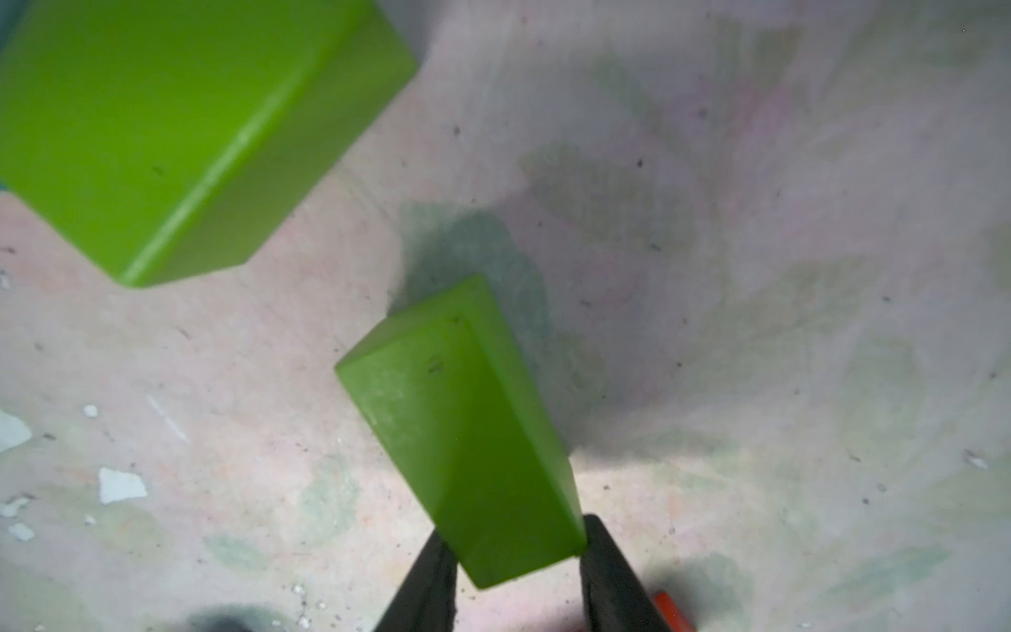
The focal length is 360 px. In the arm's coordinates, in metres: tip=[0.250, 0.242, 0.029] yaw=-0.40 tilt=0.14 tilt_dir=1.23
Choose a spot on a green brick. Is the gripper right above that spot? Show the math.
Green brick: pixel (437, 380)
Where the gripper would land: (509, 525)
Offset right in the picture ≈ -0.013 m
Offset up in the picture ≈ 0.047 m
Picture right, in the arm's axes = (cos(yaw), sin(yaw)) = (cos(-0.40), sin(-0.40)) = (0.921, -0.389)
Picture up, in the arm's axes = (-sin(yaw), cos(yaw)) = (0.389, 0.921)
Move = offset right * picture right + offset up * picture up = -0.013 * (0.921, -0.389) + 0.047 * (0.389, 0.921) = (0.006, 0.048) m
New position = tip + move = (0.250, 0.242) + (0.006, 0.048) = (0.256, 0.290) m
Length of the move = sqrt(0.006^2 + 0.048^2) = 0.048 m
Lined up (within 0.02 m)? 0.048 >= 0.02, so no
